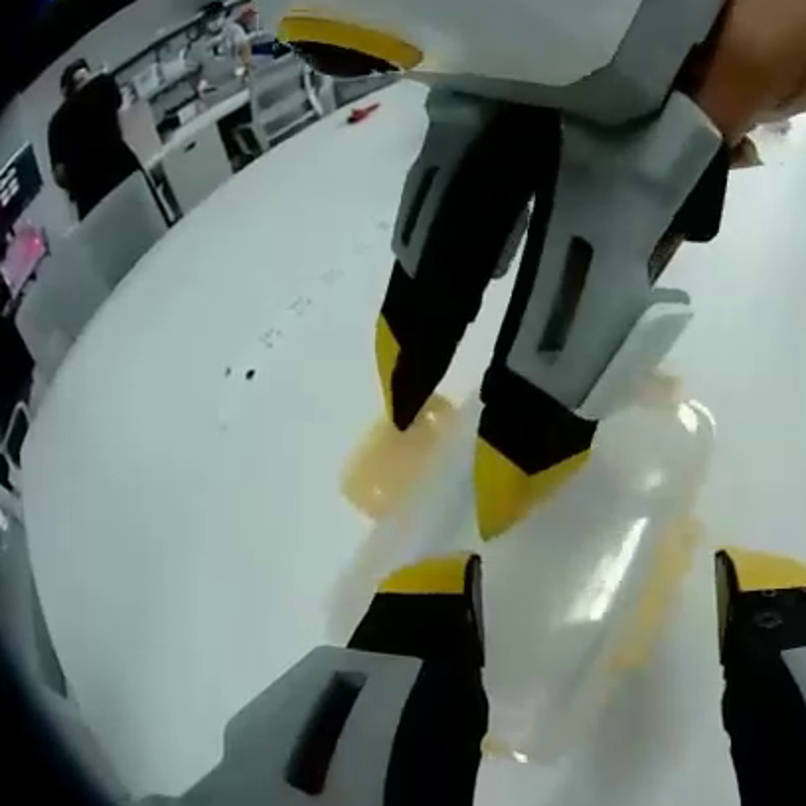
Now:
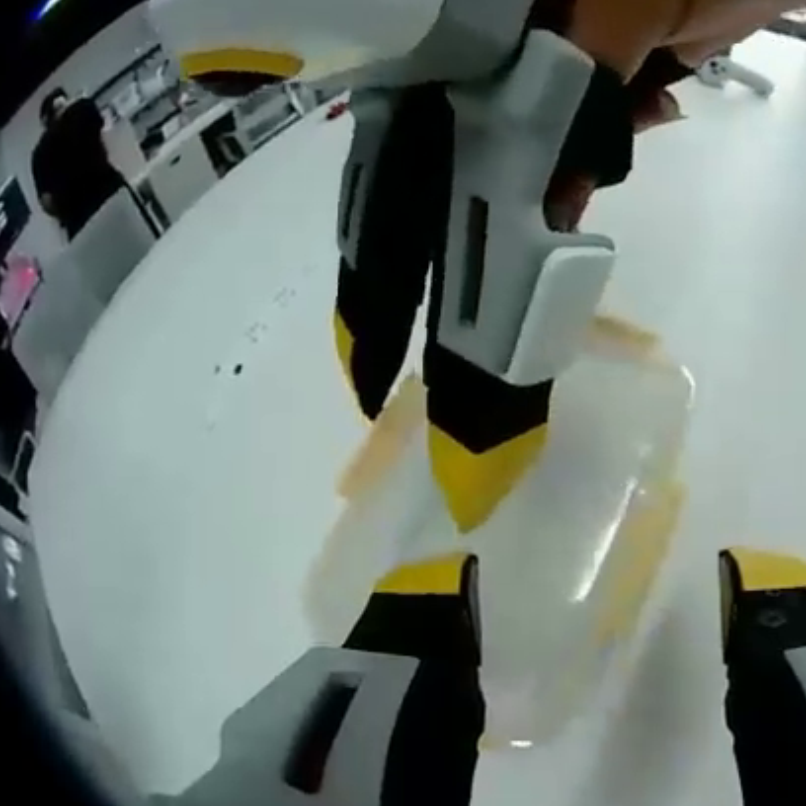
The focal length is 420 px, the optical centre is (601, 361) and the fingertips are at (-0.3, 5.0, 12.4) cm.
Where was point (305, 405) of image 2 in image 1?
[322, 416]
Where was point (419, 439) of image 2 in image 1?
[450, 456]
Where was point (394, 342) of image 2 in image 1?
[438, 357]
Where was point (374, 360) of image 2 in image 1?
[415, 372]
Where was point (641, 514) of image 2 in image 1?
[656, 545]
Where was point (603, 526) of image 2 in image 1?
[619, 551]
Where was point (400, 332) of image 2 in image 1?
[445, 347]
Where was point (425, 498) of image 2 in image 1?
[453, 511]
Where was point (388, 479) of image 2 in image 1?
[417, 492]
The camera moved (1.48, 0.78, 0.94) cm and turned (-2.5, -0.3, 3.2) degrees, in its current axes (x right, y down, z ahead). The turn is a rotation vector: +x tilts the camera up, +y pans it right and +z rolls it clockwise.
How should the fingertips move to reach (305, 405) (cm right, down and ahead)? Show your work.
In image 1: (322, 416)
Lens distortion: too large to triangulate
Depth by eye ≈ 23.9 cm
Right of the camera ≈ -20.7 cm
Down from the camera ≈ 3.1 cm
From the fingertips = (right, down, depth) − fingertips = (-20.7, 3.1, 23.9) − (-0.3, 5.0, 12.4) = (-20.4, -1.9, 11.5) cm
Between the fingers? no
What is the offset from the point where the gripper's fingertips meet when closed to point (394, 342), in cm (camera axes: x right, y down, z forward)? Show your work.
In image 1: (438, 357)
Lens distortion: too large to triangulate
Depth by eye ≈ 13.5 cm
Right of the camera ≈ -7.3 cm
Down from the camera ≈ -0.7 cm
From the fingertips = (right, down, depth) − fingertips = (-7.3, -0.7, 13.5) − (-0.3, 5.0, 12.4) = (-7.0, -5.7, 1.1) cm
Between the fingers? no
